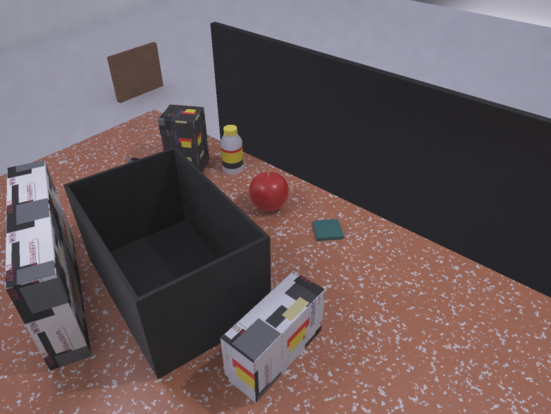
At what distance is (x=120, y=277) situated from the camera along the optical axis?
58.8cm

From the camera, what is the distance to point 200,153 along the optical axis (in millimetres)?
1044

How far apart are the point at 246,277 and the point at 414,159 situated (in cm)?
64.0

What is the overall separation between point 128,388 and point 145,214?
0.33m

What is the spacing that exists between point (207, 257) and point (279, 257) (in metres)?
0.13

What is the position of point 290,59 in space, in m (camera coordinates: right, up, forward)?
(0.040, 0.395, 1.235)

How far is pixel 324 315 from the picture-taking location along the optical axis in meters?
0.75

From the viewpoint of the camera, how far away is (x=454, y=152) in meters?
1.05

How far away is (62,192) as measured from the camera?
1013 mm

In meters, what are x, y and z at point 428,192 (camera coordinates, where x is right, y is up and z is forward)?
(0.382, 0.037, 1.147)

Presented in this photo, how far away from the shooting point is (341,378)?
0.66 m

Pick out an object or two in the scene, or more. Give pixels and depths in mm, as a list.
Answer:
- box (273, 334): 605 mm
- bottle (231, 150): 1028 mm
- tile (328, 230): 903 mm

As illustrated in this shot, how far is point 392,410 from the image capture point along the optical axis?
62.6 centimetres

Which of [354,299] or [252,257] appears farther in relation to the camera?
[354,299]

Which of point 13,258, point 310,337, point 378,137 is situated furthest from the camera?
point 378,137

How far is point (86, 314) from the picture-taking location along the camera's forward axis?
2.470 feet

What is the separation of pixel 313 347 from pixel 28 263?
41.7 centimetres

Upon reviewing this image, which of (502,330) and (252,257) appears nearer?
(252,257)
